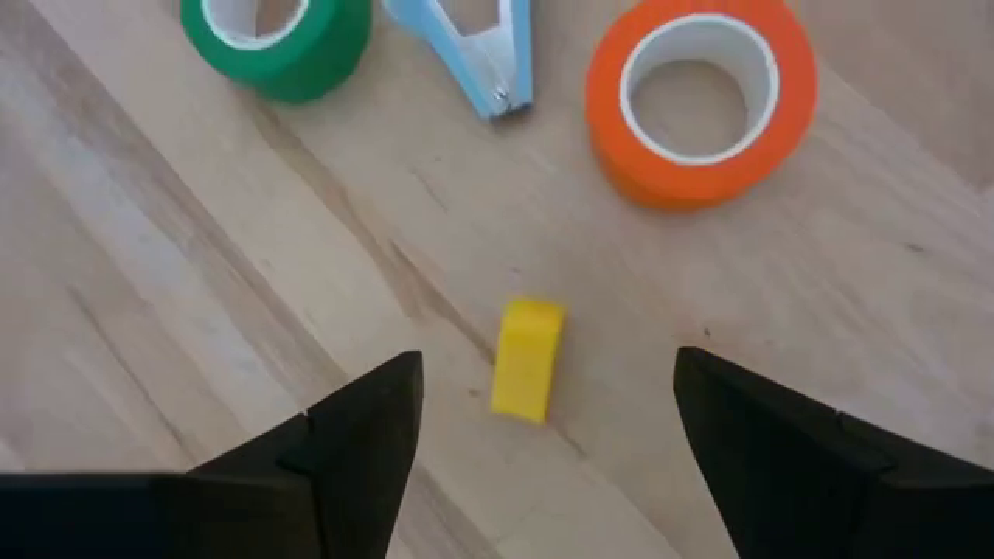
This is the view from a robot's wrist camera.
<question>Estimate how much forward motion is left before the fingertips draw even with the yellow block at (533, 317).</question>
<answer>roughly 1.6 inches</answer>
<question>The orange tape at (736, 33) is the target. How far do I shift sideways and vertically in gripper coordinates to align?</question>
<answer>right 2.2 inches / up 2.8 inches</answer>
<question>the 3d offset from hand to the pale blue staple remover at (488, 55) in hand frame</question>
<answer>left 0.6 inches / up 2.7 inches / forward 3.1 inches</answer>
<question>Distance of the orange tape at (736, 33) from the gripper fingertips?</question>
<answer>roughly 4.3 inches</answer>
